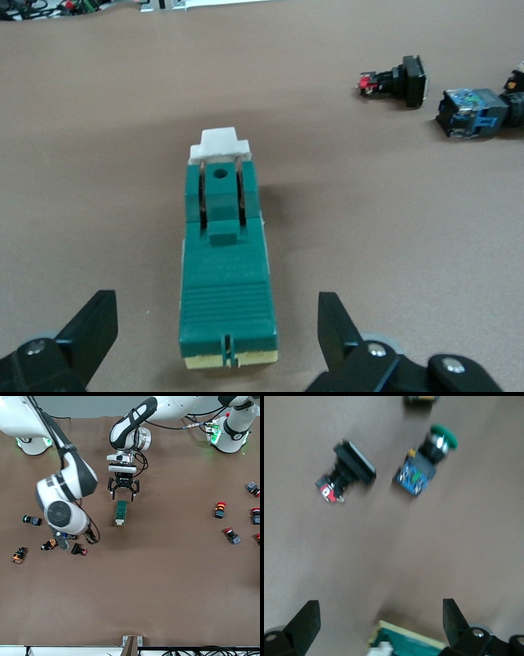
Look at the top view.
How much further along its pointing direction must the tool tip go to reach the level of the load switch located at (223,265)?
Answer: 0.013 m.
